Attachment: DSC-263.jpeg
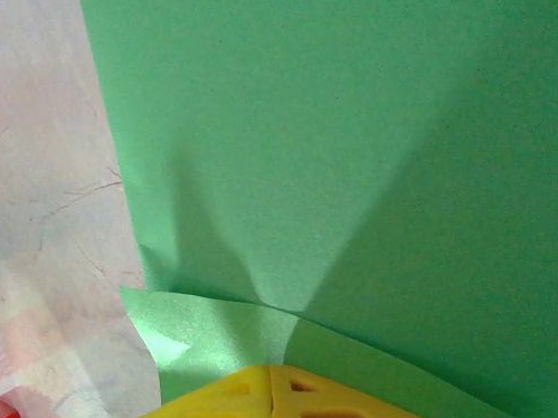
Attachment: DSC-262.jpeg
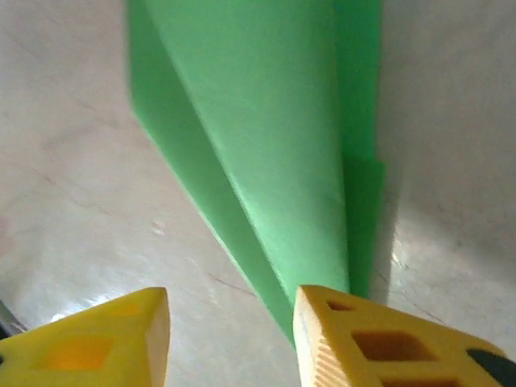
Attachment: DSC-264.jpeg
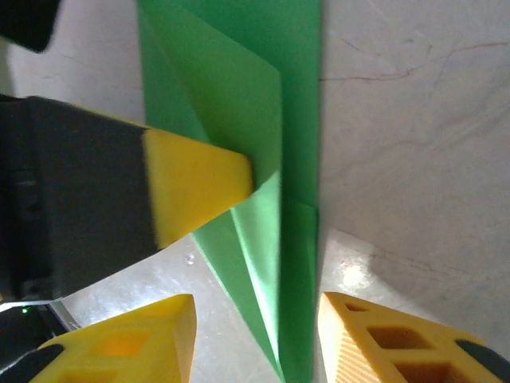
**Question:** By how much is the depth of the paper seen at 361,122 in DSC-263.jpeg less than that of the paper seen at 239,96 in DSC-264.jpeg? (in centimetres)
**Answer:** 5.7 cm

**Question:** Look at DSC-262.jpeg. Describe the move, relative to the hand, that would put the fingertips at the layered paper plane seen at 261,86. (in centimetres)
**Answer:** right by 1.0 cm; up by 3.4 cm; forward by 5.5 cm

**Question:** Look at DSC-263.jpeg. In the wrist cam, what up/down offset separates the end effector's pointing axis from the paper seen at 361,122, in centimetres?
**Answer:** up by 5.8 cm

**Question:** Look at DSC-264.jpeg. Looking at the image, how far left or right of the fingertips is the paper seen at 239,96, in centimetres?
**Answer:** left by 0.6 cm

